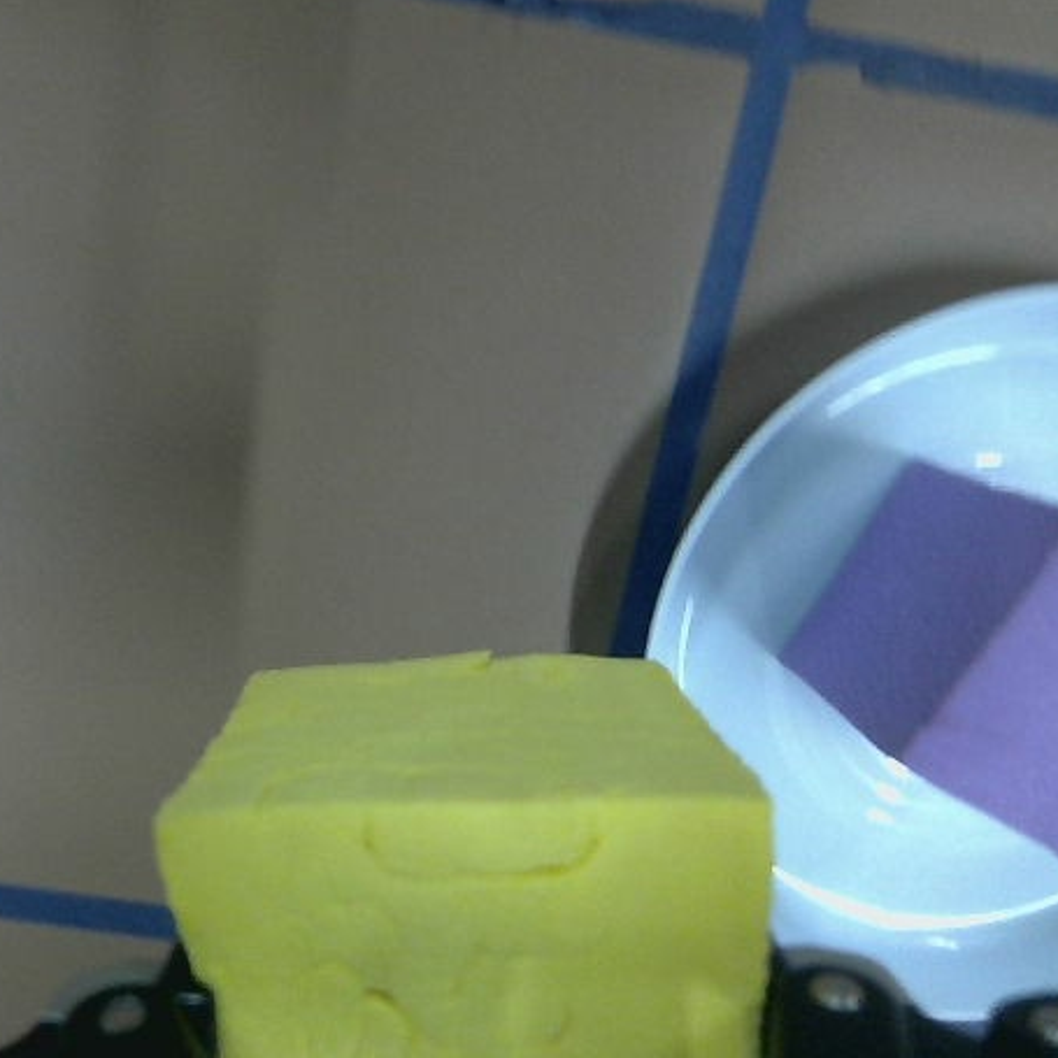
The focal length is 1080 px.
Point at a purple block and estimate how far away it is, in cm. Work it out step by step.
Location: (945, 559)
Edge pixels: (838, 707), (993, 489)
Size in pixels = √((993 - 838)² + (707 - 489)²) = 267 px
Physical size ≈ 6.0 cm
Distance from the camera = focal length × physical size / size in pixels = 1080 × 6.0 / 267 = 24.3 cm
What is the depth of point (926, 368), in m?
0.26
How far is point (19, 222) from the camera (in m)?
0.24
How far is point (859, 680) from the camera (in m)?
0.25
